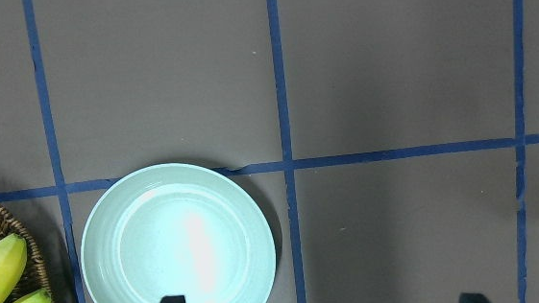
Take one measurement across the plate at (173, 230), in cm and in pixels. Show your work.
Actual size: about 19.5 cm
Edge pixels: (83, 236), (274, 274)
Apparent size = sqrt((274 - 83)^2 + (274 - 236)^2) = 195 px
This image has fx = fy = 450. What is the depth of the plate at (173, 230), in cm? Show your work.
Depth = focal length * actual size / apparent size = 450 * 19.5 / 195 = 45.0 cm
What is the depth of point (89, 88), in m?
0.450
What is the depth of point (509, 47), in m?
0.444
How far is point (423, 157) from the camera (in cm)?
46.2
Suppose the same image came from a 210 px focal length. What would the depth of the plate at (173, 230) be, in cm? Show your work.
Depth = focal length * actual size / apparent size = 210 * 19.5 / 195 = 21.0 cm
